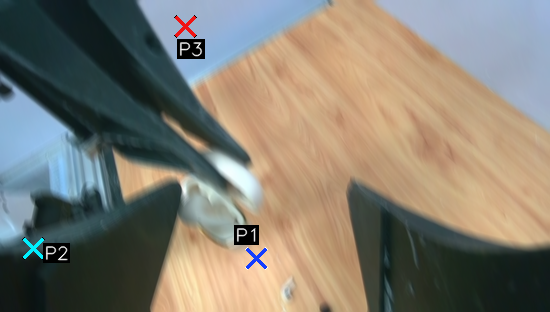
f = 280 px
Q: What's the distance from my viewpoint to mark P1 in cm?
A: Around 46.0 centimeters.
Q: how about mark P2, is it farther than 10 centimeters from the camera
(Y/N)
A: N.
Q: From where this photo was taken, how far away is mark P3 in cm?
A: Around 64.1 centimeters.
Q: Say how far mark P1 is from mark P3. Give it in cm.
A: Around 53.0 centimeters.
